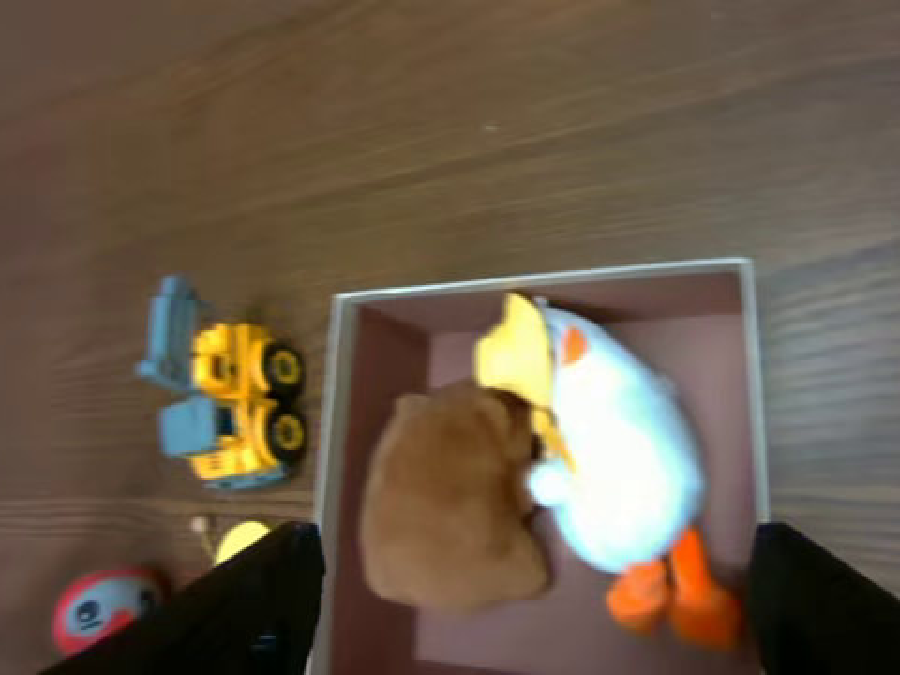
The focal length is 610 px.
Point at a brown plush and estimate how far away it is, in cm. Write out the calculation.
Pixel: (452, 554)
Opposite edges: (436, 391), (459, 611)
Size in pixels = √((459 − 436)² + (611 − 391)²) = 221 px
True size ≈ 10.2 cm
Depth = focal length × true size / size in pixels = 610 × 10.2 / 221 = 28.2 cm
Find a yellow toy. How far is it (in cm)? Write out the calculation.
Pixel: (233, 428)
Opposite edges: (149, 354), (303, 448)
Size in pixels = √((303 − 149)² + (448 − 354)²) = 180 px
True size ≈ 10.5 cm
Depth = focal length × true size / size in pixels = 610 × 10.5 / 180 = 35.6 cm
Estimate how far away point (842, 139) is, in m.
0.32
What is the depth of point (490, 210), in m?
0.38
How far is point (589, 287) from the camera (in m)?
0.28
